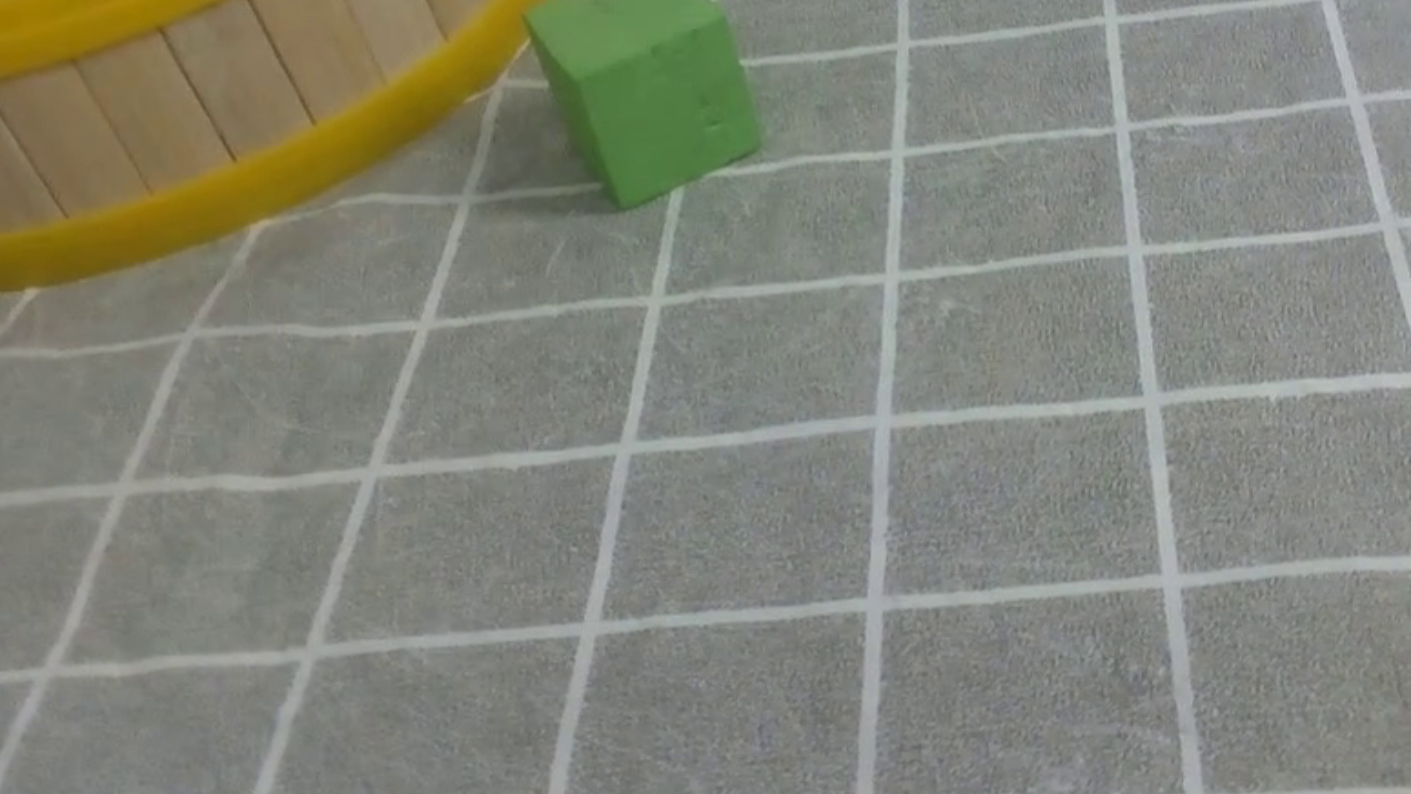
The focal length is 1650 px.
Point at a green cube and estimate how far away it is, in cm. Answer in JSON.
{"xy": [645, 79], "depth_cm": 34.1}
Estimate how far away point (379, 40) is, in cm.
37.7
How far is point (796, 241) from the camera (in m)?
0.342
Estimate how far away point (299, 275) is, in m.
0.357
